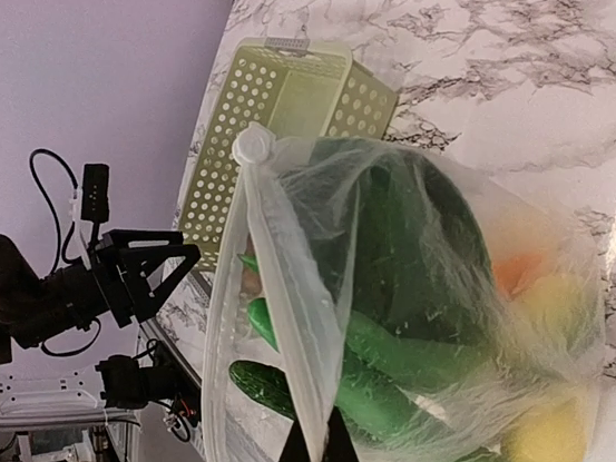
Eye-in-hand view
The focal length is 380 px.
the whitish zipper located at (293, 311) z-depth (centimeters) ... 9
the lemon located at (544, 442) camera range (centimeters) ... 17
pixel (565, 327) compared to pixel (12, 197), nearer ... pixel (565, 327)
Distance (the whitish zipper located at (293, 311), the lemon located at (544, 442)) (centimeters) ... 19
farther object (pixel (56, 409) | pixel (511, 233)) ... pixel (56, 409)
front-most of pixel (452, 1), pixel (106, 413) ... pixel (452, 1)
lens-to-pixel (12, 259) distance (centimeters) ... 24
